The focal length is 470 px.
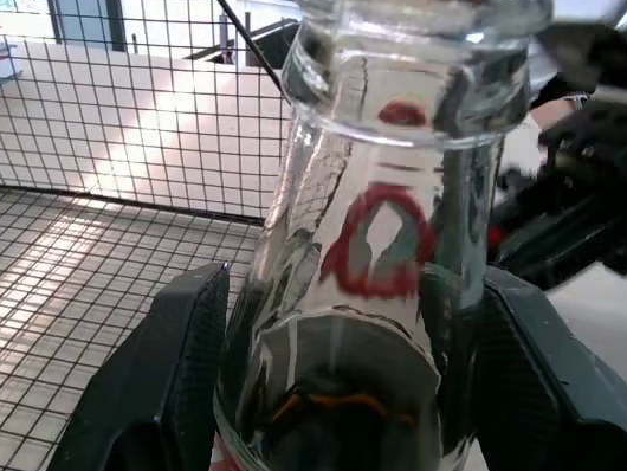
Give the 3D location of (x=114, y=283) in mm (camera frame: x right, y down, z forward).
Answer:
(-113, 27, 260)

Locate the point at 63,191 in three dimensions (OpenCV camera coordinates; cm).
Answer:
(-18.2, -3.2, 33.1)

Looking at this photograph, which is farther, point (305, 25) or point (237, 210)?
point (237, 210)

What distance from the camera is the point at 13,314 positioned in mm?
235

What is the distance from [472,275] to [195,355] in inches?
1.79

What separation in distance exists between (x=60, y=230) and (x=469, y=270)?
0.29 meters

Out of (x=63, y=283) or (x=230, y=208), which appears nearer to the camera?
(x=63, y=283)

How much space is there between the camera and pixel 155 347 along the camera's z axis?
0.07m

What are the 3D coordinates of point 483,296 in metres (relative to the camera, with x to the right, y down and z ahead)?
(0.028, 0.010, 0.079)

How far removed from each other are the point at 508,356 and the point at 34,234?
30.6cm

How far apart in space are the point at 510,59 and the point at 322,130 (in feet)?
0.09

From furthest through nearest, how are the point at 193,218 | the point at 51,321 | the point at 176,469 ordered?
the point at 193,218, the point at 51,321, the point at 176,469

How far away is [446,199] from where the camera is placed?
73 mm

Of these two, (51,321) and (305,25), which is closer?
(305,25)

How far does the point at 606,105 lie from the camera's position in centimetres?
15.6

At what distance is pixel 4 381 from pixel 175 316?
0.595 ft

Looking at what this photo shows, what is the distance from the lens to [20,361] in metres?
0.21

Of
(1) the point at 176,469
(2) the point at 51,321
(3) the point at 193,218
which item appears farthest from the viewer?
(3) the point at 193,218

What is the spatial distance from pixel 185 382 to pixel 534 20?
6.9 cm

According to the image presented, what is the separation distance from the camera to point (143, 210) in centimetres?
32.3

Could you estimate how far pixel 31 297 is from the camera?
9.70 inches

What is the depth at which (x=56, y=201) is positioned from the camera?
0.33m

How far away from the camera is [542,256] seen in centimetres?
15.5
